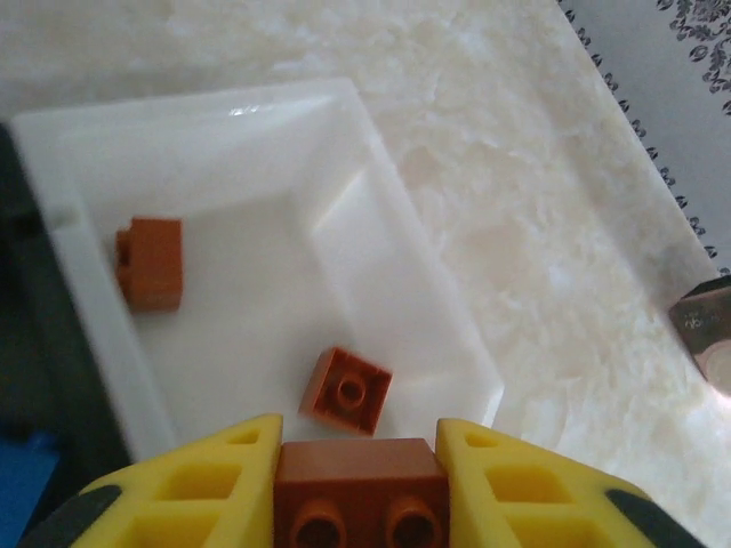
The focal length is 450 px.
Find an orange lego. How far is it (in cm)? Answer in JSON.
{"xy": [149, 248], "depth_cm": 17.7}
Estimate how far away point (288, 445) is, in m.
0.087
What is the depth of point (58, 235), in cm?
12.5
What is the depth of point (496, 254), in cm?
29.6
